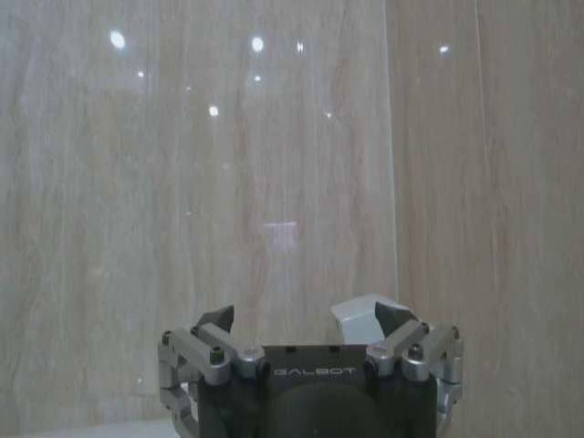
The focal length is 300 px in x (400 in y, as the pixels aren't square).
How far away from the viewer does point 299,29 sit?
464 millimetres

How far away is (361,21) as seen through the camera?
1.558 ft

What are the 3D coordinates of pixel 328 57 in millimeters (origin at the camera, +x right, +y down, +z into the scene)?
(50, -197, 460)

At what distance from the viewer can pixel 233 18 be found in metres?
0.456

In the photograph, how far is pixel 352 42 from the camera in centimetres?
46.7

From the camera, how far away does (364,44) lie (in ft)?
1.537

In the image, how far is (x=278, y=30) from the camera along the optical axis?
1.509 ft

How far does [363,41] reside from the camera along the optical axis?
46.9cm

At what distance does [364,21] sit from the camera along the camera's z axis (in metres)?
0.475

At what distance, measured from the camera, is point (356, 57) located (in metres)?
0.464
